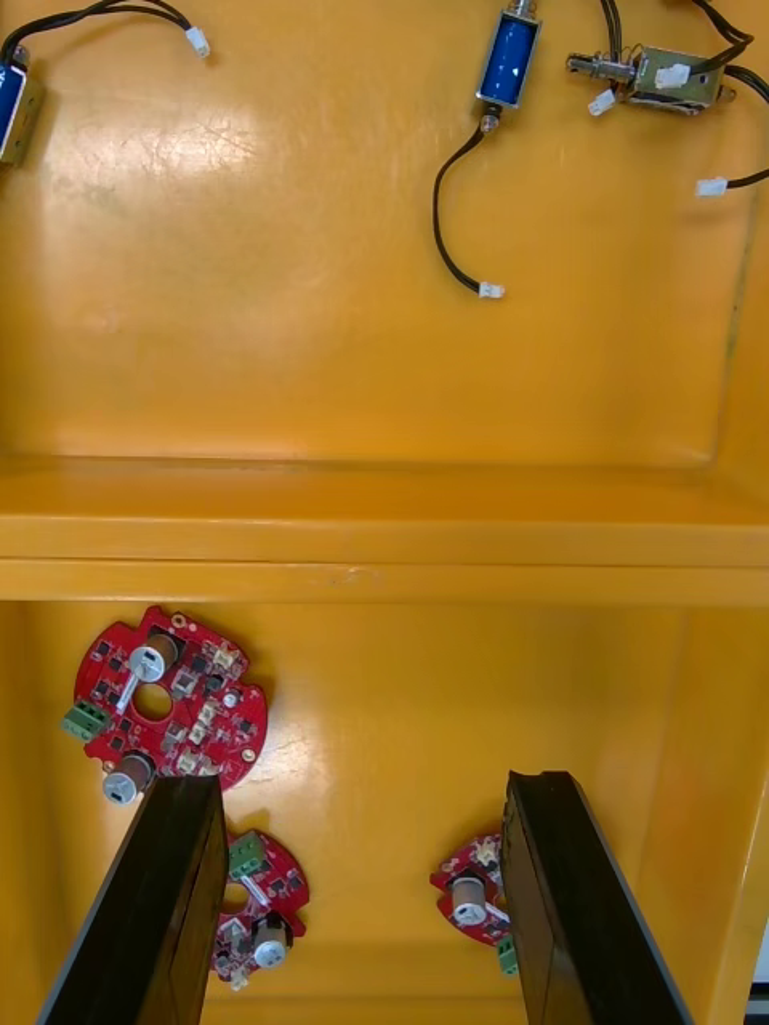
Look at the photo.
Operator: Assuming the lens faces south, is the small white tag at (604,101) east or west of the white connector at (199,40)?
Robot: west
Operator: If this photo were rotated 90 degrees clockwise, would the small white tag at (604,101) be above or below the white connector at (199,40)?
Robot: below
